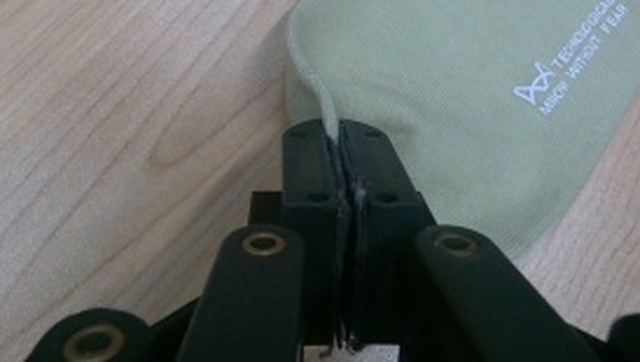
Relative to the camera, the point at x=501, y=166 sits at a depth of 11 cm.
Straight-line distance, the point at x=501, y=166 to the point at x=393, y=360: 5 cm.
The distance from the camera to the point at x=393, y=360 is 11 cm.
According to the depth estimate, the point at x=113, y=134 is 11 cm from the camera.
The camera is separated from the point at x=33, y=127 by 11 cm.
